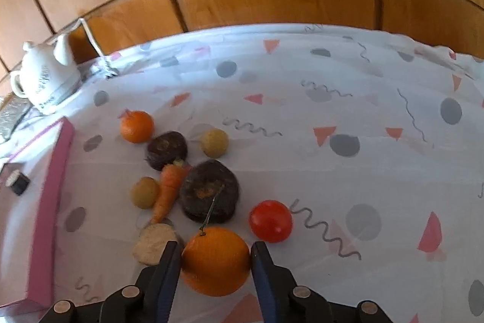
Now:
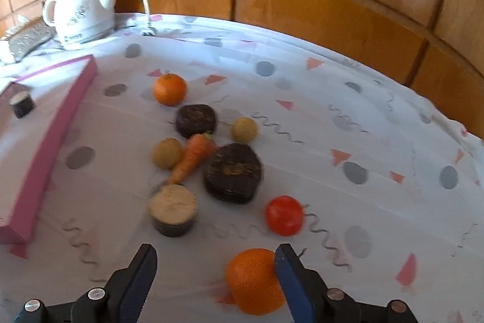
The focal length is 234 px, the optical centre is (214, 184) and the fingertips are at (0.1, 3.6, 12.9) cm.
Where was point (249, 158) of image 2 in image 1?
[219, 174]
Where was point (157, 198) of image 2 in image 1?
[139, 243]
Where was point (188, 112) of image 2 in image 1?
[155, 145]
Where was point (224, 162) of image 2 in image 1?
[194, 186]
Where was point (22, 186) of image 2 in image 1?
[31, 261]
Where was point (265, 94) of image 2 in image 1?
[231, 96]
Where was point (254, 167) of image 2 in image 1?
[226, 181]
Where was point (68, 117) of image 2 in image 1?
[57, 183]
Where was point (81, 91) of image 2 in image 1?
[63, 154]
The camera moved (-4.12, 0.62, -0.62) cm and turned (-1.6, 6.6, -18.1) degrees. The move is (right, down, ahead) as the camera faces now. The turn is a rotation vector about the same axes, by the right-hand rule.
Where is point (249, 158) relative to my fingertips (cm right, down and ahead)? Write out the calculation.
Match in image 1: (219, 174)
Lens distortion: small
With the camera's turn undone = (219, 174) rotated by (1.6, -6.6, 18.1) degrees = (196, 165)
Shift in x = 196 - 249 = -53 px
Pixels from centre = 196 - 214 = -18 px
Depth = (focal length · move right - pixels from centre · move ahead) / shift = (234 · (-4.12) - (-18) · (-0.62)) / (-53) = (-964.08 - 11.16) / (-53) = -975.24 / (-53) = 18.4 cm
Right of the camera = (x - centre x) · depth / focal length = (249 - 214) · 18.4 / 234 = 2.8 cm
Down from the camera = (y - centre y) · depth / focal length = (158 - 184) · 18.4 / 234 = -2.0 cm
Offset = (right, down, depth) - fingertips = (2.8, -2.0, 18.4) - (0.1, 3.6, 12.9) = (2.7, -5.6, 5.5) cm
Would the fingertips close on that exact spot? no
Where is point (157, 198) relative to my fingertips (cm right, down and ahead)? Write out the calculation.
Match in image 1: (139, 243)
Lens distortion: small
With the camera's turn undone = (139, 243) rotated by (1.6, -6.6, 18.1) degrees = (94, 207)
Shift in x = 94 - 157 = -63 px
Pixels from centre = 94 - 214 = -120 px
Depth = (focal length · move right - pixels from centre · move ahead) / shift = (234 · (-4.12) - (-120) · (-0.62)) / (-63) = (-964.08 - 74.4) / (-63) = -1038.48 / (-63) = 16.5 cm
Right of the camera = (x - centre x) · depth / focal length = (157 - 214) · 16.5 / 234 = -4.0 cm
Down from the camera = (y - centre y) · depth / focal length = (198 - 184) · 16.5 / 234 = 1.0 cm
Offset = (right, down, depth) - fingertips = (-4.0, 1.0, 16.5) - (0.1, 3.6, 12.9) = (-4.1, -2.6, 3.6) cm
Would the fingertips close on that exact spot? no
